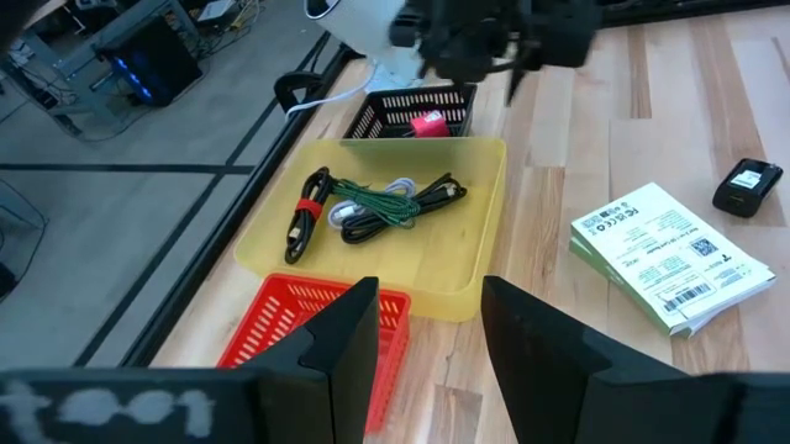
Query: The red basket at (291, 297) sideways from the fingers: how far?
(A) 118 millimetres to the right
(B) 118 millimetres to the left
Result: (B)
Query: Distance of the yellow bin at (428, 259) from the gripper fingertips?
(A) 120 millimetres
(B) 193 millimetres
(C) 308 millimetres
Result: (C)
Query: remaining end effector advance to the red basket at (291, 297)?
(A) 403 millimetres
(B) 255 millimetres
Result: (B)
Query: How big a vertical shift, in the gripper's frame, aims the gripper at the red basket at (291, 297)?
(A) 150 millimetres up
(B) 150 millimetres down
Result: (B)
